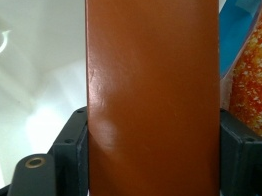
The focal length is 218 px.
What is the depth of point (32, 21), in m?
0.134
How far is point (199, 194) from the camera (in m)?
0.082
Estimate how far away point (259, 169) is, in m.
0.068
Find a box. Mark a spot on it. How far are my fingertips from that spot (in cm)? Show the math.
Where the fingertips would meet: pixel (146, 122), depth ~ 11.2 cm
Box: pixel (153, 110), depth ~ 8.1 cm
Forward = object depth - fingertip depth = 8.1 - 11.2 = -3.1 cm
Right of the fingertips ~ 0.0 cm
Down from the fingertips ~ -0.7 cm
Total distance = sqrt(forward**2 + right**2 + down**2) = sqrt((-3.1)**2 + 0.0**2 + (-0.7)**2) = 3.2 cm
